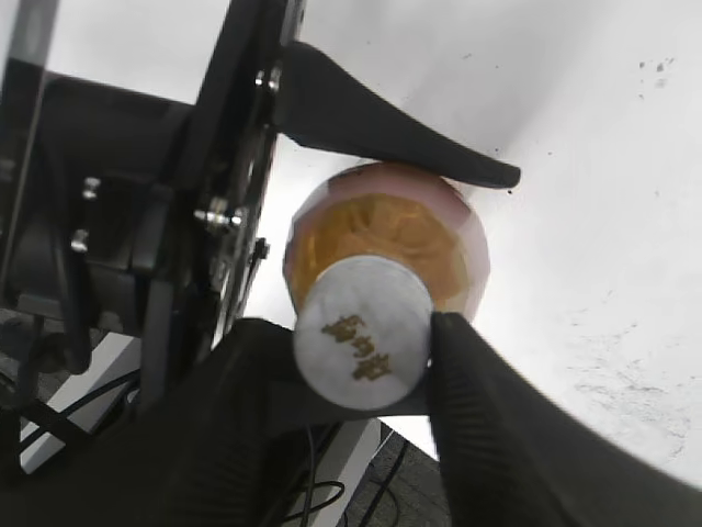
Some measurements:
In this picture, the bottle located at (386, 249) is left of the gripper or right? Easy: right.
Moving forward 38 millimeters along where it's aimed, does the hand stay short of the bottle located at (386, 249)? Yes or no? no
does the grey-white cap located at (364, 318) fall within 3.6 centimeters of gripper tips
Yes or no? yes
